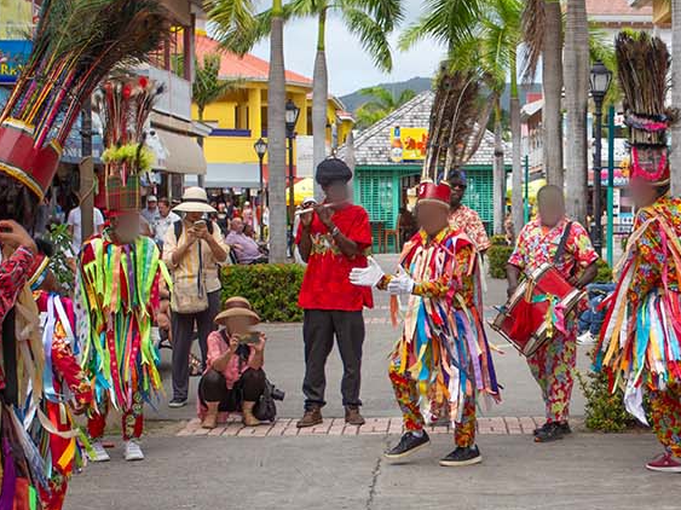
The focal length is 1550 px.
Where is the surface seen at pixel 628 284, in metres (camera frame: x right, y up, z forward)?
(1.72, -0.18, 9.18)

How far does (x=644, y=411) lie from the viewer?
981cm

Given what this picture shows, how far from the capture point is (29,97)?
4.86 meters

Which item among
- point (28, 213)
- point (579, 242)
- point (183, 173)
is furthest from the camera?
point (183, 173)

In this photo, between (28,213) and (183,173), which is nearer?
(28,213)

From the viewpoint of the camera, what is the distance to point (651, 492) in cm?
864

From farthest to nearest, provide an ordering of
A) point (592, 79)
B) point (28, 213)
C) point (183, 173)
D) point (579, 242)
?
point (183, 173), point (592, 79), point (579, 242), point (28, 213)

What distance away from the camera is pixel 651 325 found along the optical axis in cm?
883

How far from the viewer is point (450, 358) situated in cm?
963

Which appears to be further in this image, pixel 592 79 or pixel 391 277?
pixel 592 79

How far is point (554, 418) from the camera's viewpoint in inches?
429

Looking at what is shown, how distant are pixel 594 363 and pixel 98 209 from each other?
12.3ft

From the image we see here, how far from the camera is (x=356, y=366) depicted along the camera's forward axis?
38.3 feet

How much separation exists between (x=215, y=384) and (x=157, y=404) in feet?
4.11

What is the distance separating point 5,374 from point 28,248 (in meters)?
0.38

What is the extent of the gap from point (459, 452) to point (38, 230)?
17.6 ft

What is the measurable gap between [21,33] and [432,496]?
1716cm

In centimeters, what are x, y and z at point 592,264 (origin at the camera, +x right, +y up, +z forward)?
(173, -6, 1057)

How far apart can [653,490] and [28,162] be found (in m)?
5.07

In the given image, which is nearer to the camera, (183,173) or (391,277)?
(391,277)

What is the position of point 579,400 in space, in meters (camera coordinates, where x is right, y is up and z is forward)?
(2.08, -1.27, 13.33)

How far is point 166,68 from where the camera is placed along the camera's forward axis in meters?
32.4

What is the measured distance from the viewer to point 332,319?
11413 millimetres
